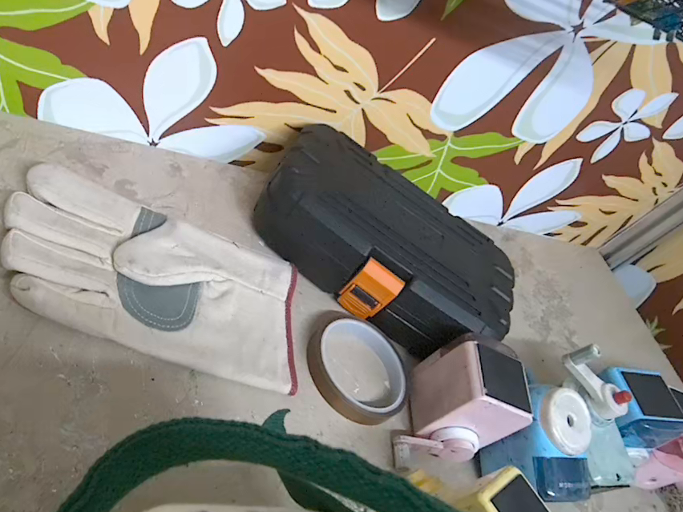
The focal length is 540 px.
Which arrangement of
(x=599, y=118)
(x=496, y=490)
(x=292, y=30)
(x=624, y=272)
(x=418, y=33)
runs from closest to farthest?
(x=496, y=490) → (x=292, y=30) → (x=418, y=33) → (x=599, y=118) → (x=624, y=272)

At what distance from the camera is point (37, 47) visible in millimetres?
414

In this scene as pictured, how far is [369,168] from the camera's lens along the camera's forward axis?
557 mm

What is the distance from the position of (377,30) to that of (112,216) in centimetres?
28.6

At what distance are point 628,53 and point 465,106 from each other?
6.26 inches

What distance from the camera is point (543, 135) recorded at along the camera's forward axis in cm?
71.7

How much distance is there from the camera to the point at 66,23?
0.412 meters

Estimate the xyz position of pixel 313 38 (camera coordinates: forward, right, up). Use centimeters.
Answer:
(51.2, -3.1, 18.1)

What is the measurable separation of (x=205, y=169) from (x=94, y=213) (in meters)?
0.153

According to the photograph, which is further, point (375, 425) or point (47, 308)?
point (375, 425)

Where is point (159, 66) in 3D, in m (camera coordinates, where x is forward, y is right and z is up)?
(0.470, -0.163, 0.159)

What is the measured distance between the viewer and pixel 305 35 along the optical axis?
50.6 centimetres

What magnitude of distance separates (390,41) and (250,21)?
13.6 cm

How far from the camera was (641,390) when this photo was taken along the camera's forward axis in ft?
1.820

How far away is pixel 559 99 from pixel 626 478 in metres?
0.367

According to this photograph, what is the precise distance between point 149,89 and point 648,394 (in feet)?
1.667

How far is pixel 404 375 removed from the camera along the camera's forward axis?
0.497 m

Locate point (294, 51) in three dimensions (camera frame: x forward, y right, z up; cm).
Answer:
(51.3, -4.8, 17.2)

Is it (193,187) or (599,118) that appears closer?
(193,187)

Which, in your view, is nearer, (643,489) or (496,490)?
(496,490)

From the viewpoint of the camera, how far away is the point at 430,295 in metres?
0.498

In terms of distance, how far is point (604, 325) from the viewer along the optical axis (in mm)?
797

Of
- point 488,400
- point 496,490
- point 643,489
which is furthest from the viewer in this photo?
point 643,489
